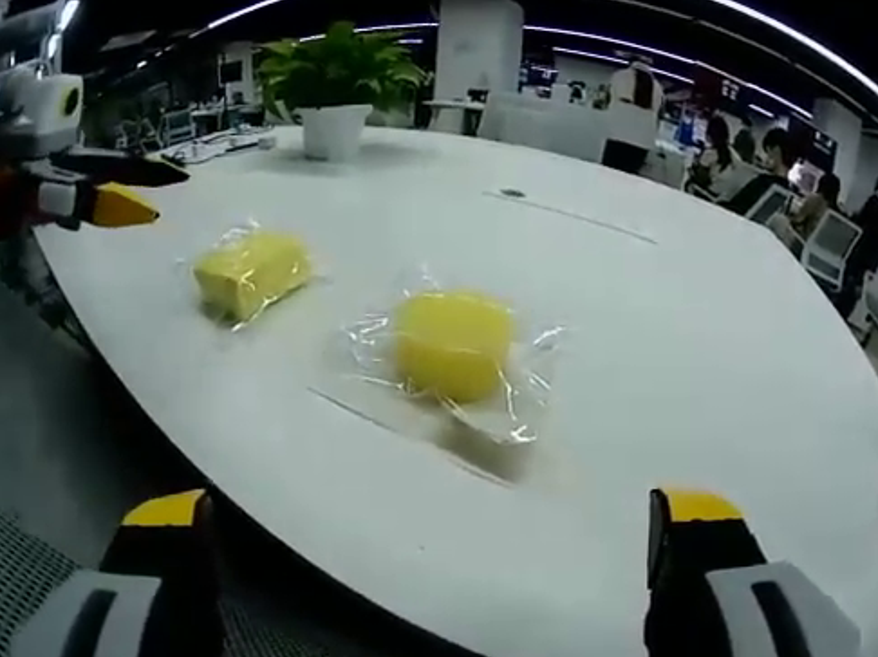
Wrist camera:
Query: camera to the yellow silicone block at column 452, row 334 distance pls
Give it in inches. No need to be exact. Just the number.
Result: 9
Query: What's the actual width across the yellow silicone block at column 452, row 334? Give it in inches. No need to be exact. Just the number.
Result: 3
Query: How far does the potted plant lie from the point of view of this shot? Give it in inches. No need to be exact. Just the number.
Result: 25
